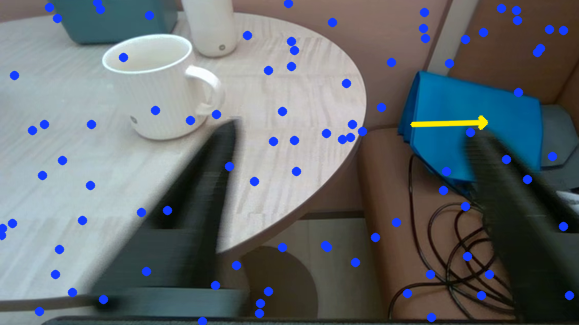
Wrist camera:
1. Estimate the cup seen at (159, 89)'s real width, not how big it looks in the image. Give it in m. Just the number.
0.095
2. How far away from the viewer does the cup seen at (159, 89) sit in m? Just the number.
0.352
